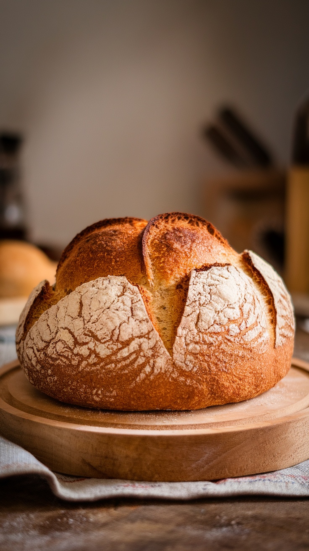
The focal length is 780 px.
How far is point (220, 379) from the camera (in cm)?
60.8
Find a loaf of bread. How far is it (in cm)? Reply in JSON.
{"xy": [157, 318], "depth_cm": 62.8}
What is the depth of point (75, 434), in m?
0.572
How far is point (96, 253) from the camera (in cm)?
65.7
